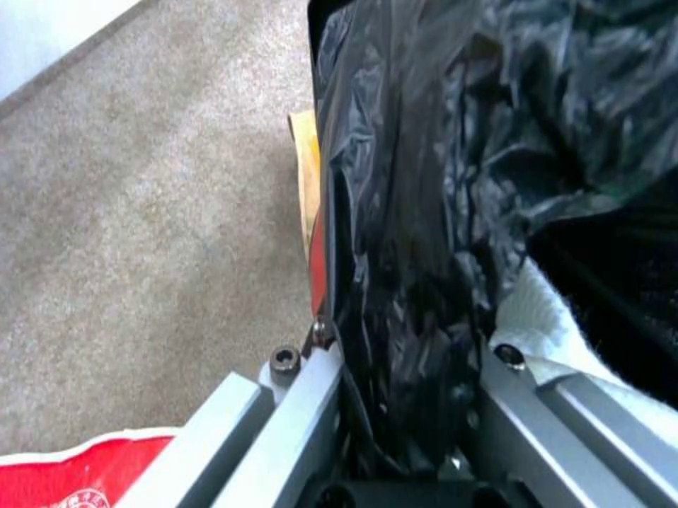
Depth reading at the point at column 165, row 172? Report lengths in centimeters.
=> 41.8 cm.
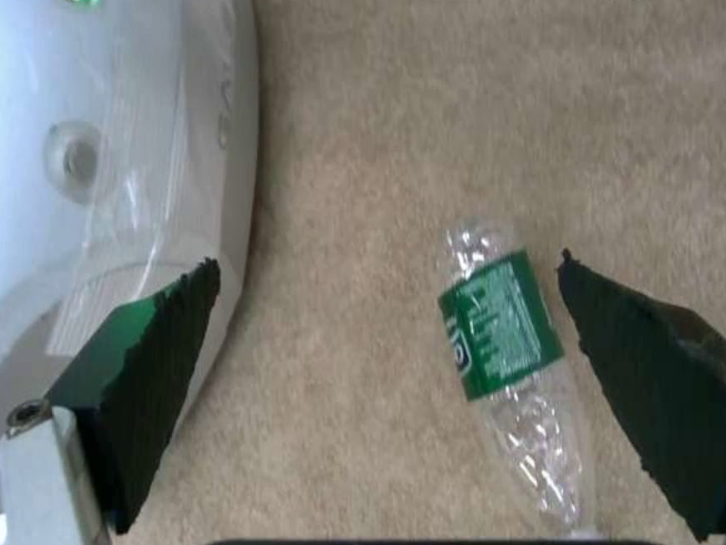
Depth reading at the point at column 477, row 77? Report lengths in centimeters.
=> 32.2 cm.
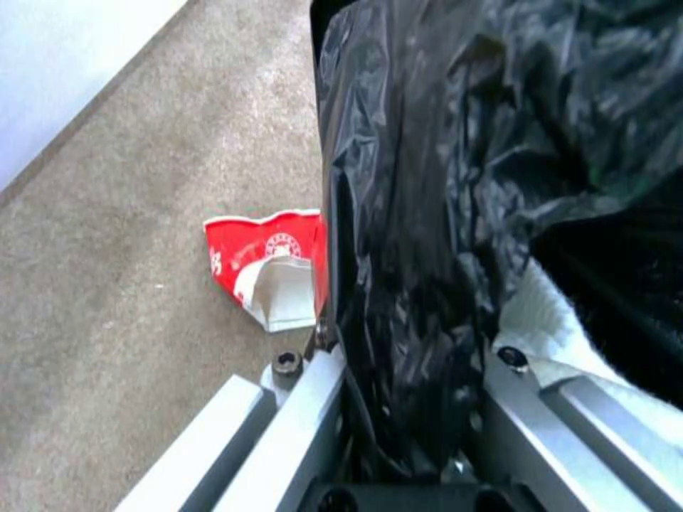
Depth reading at the point at column 272, row 308? Report lengths in centimeters.
=> 37.5 cm.
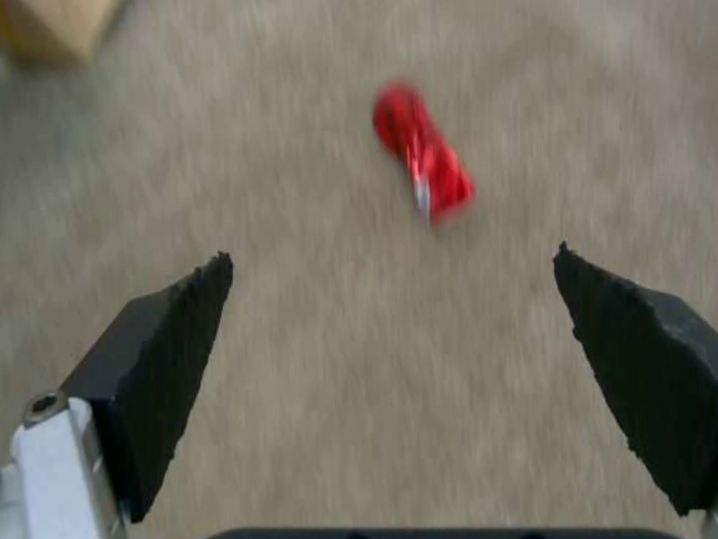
Depth reading at the point at column 219, row 52? Report lengths in centimeters.
=> 48.7 cm.
